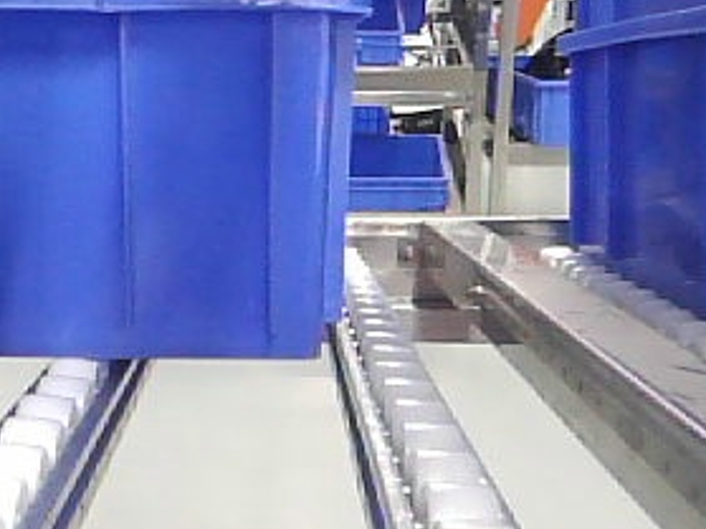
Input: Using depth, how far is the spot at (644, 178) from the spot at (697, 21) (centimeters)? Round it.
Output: 14
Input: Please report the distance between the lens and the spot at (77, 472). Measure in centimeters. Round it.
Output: 45
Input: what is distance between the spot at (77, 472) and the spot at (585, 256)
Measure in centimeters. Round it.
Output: 49
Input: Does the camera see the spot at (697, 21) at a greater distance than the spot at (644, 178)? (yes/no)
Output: no
